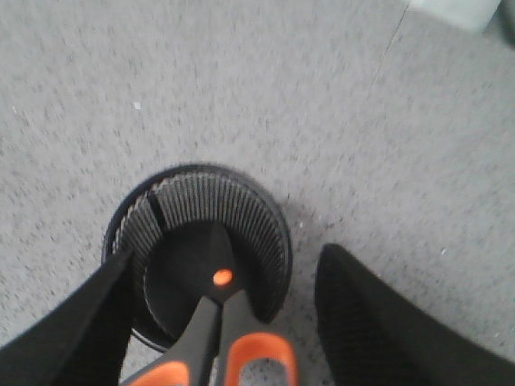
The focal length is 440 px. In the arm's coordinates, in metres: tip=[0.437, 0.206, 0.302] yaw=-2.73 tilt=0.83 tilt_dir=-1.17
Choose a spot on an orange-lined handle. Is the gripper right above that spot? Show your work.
Orange-lined handle: at (259, 344)
Spot straight below the gripper: (229, 303)
Gap right in the image ≈ 0.008 m
Gap up in the image ≈ -0.013 m
Image right, in the arm's axes = (cos(yaw), sin(yaw)) = (cos(-2.73), sin(-2.73)) = (-0.916, -0.400)
Image up, in the arm's axes = (-sin(yaw), cos(yaw)) = (0.400, -0.916)
Move = gap right * image right + gap up * image up = 0.008 * (-0.916, -0.400) + (-0.013) * (0.400, -0.916) = (-0.013, 0.009) m
Target = tip + move = (0.437, 0.206) + (-0.013, 0.009) = (0.424, 0.215) m
Length of the move = sqrt((-0.013)^2 + 0.009^2) = 0.016 m
Lined up (within 0.02 m)? 0.016 < 0.02, so yes
